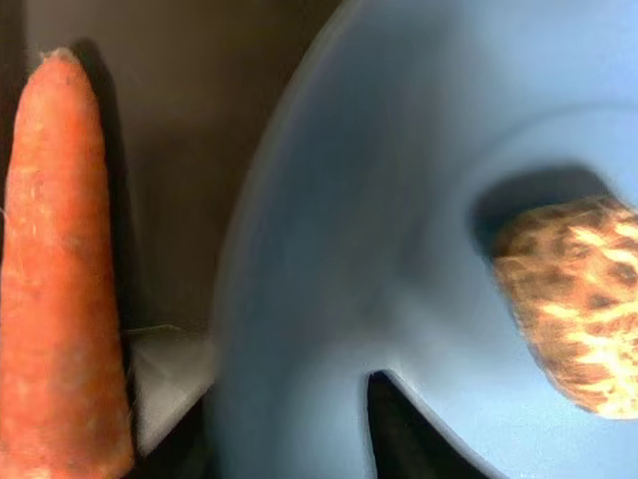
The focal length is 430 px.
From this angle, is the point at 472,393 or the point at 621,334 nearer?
the point at 621,334

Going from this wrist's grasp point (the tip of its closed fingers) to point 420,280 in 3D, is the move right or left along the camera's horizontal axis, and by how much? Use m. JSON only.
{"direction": "right", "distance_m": 0.031}

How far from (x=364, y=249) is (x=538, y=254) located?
0.127ft

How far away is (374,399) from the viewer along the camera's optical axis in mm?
80

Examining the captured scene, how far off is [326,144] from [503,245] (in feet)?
0.16

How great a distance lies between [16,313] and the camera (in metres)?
0.09

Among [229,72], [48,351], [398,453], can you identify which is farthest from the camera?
[229,72]

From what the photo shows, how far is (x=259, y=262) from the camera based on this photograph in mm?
106

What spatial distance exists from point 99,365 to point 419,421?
0.216ft

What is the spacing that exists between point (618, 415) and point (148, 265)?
0.12 metres

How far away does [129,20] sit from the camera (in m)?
0.10

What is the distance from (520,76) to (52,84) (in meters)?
0.10

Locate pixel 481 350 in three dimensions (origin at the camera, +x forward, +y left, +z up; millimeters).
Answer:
(116, -43, -30)

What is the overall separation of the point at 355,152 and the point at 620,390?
0.08m

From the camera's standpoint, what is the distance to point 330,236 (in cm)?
10.6

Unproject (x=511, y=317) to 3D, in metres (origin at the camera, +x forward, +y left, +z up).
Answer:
(0.116, -0.051, -0.021)

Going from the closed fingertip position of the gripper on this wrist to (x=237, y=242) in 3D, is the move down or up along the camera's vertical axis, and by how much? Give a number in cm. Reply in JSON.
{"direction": "up", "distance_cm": 3.3}

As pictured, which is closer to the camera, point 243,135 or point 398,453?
point 398,453

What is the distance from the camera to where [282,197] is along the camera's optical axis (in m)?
0.10

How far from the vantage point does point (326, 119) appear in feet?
0.34

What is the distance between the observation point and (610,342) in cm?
9.5

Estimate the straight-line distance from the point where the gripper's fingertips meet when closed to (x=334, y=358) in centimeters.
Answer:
1.7

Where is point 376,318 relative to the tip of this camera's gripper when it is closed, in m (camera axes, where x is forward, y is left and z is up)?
(0.016, -0.019, 0.014)

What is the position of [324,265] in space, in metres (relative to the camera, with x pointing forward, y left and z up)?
(0.107, -0.001, -0.006)

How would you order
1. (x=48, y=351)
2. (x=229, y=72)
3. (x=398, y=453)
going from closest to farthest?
(x=398, y=453), (x=48, y=351), (x=229, y=72)

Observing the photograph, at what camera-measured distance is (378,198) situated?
4.20 inches

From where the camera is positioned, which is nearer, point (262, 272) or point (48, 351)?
point (48, 351)
